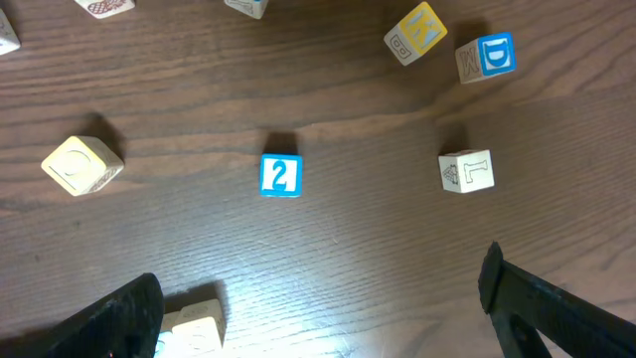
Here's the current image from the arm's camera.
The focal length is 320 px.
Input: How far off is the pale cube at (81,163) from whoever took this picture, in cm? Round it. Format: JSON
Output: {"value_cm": 21}
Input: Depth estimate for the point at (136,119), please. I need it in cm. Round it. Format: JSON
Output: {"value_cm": 24}
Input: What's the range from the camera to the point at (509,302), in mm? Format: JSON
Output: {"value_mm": 79}
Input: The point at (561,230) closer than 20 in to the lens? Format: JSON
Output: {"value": true}
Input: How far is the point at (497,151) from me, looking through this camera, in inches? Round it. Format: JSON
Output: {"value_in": 12}
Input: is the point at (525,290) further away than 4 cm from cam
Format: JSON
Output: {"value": true}
